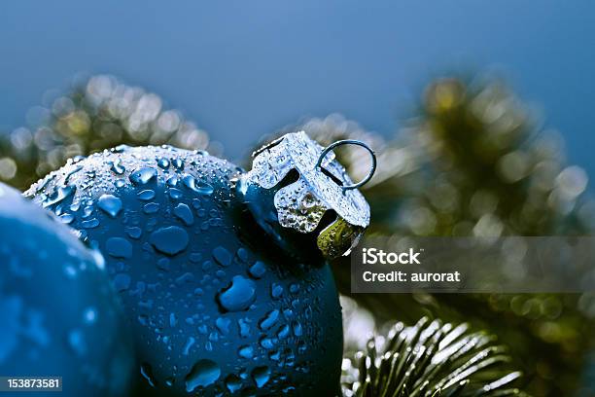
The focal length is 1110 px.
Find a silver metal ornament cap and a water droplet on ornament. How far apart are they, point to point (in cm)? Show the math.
Silver metal ornament cap: at (313, 190), depth ~ 18.9 cm
Water droplet on ornament: at (169, 239), depth ~ 18.1 cm
Difference across the image ~ 2.5 cm
Depth difference = 18.9 - 18.1 = 0.8 cm
Total distance = sqrt(difference across the image**2 + depth difference**2) = sqrt(2.5**2 + 0.8**2) = 2.6 cm
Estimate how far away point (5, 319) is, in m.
0.151
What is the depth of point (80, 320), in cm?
15.6
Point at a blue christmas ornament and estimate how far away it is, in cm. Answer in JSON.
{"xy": [219, 261], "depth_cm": 18.2}
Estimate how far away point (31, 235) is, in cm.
15.7
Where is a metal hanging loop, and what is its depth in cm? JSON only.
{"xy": [350, 143], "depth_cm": 20.1}
